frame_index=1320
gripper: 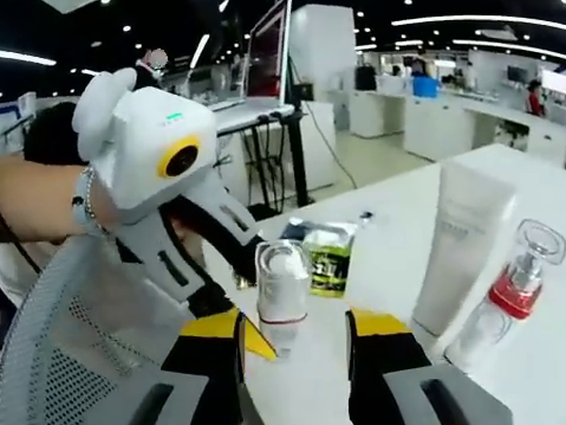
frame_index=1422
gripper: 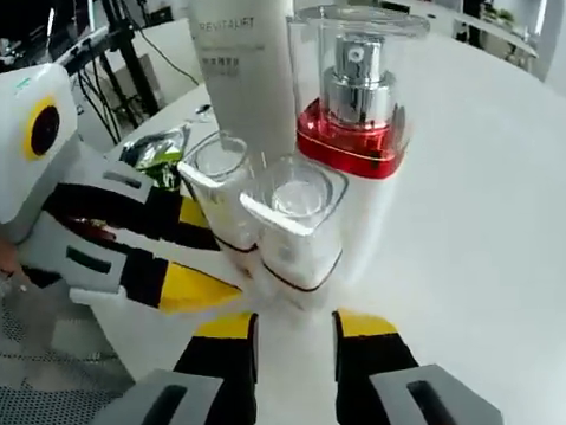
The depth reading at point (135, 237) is 0.224 meters.
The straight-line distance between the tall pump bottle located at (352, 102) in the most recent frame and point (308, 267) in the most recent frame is 0.057 meters.
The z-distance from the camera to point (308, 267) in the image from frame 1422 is 0.086 meters.
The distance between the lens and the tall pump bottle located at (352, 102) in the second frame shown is 0.066 meters.
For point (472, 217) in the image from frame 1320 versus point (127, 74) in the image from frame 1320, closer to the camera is point (127, 74) in the image from frame 1320.
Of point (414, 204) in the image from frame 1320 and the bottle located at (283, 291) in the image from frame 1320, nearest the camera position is the bottle located at (283, 291) in the image from frame 1320.
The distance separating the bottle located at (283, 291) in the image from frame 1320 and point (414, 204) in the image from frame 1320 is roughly 0.414 meters.
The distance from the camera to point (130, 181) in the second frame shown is 0.133 meters.
